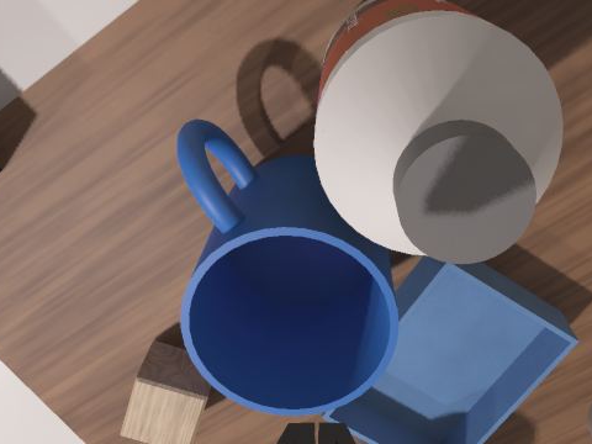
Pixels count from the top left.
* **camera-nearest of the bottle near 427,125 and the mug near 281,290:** The bottle
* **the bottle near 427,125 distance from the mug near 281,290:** 17.6 cm
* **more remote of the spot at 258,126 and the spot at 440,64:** The spot at 258,126
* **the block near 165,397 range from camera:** 31.0 cm
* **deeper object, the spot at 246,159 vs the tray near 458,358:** The tray near 458,358
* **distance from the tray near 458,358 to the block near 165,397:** 14.3 cm
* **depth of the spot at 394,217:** 17.1 cm
